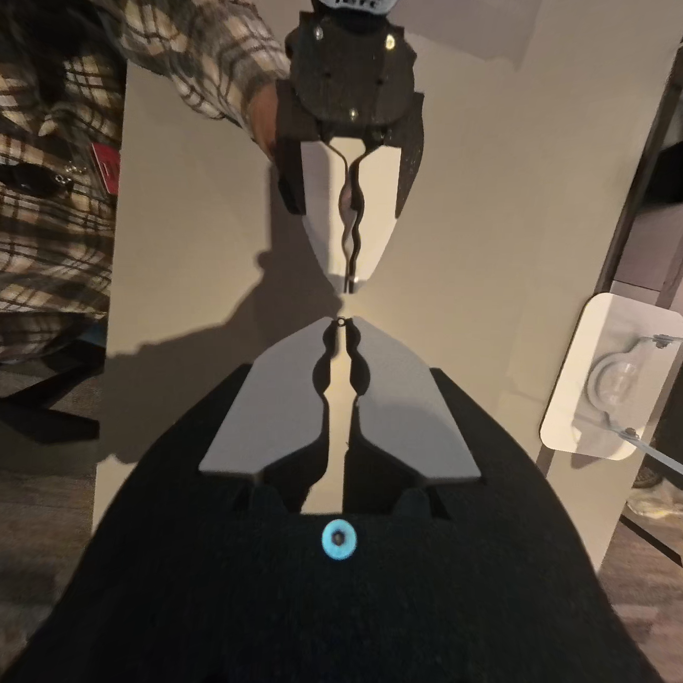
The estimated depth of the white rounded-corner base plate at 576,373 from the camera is 39.5 centimeters.
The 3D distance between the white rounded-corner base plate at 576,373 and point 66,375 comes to 83.9 centimeters.
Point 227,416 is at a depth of 7.6 centimeters.
